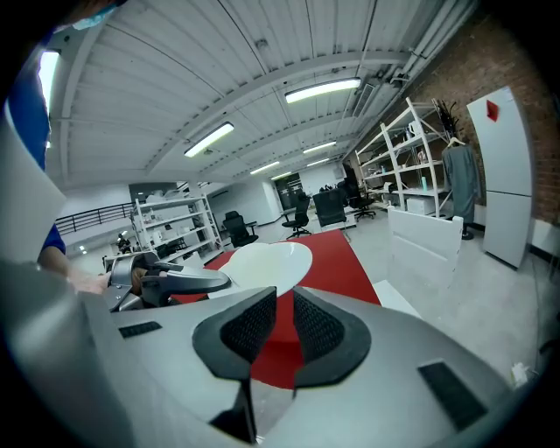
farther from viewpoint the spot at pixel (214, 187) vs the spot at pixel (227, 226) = the spot at pixel (214, 187)
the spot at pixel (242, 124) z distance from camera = 8.4 feet
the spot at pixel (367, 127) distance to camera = 11.3 feet
